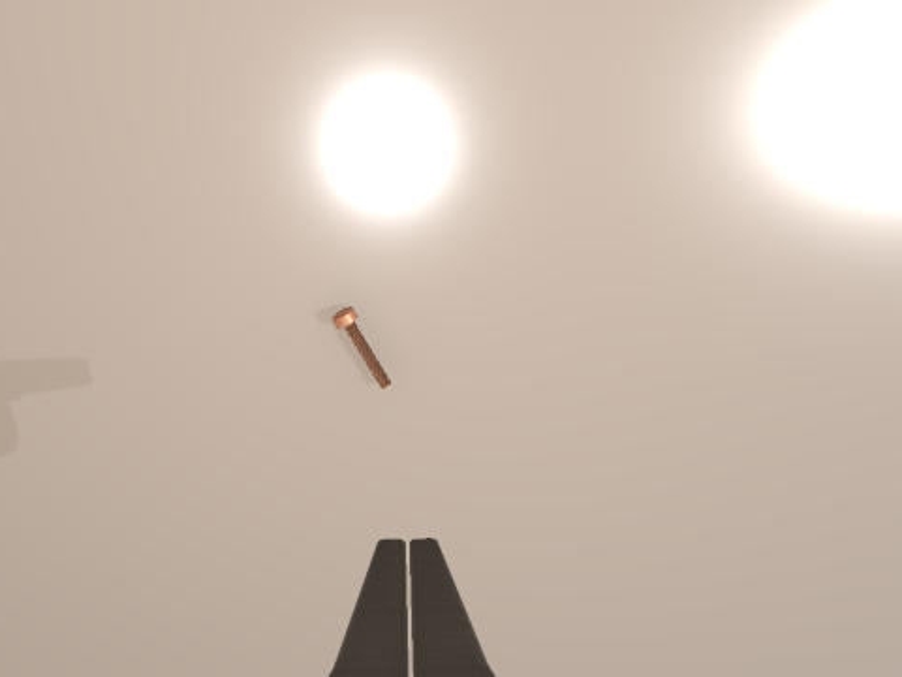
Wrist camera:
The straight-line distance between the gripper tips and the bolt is 11.2 cm.
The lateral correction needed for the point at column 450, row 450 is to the right.
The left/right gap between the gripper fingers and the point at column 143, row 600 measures 12.8 cm to the left.
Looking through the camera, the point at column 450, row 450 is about 26.0 cm away.
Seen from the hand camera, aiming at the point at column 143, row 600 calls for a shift down.
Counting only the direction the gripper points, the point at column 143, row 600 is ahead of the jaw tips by 11.6 cm.
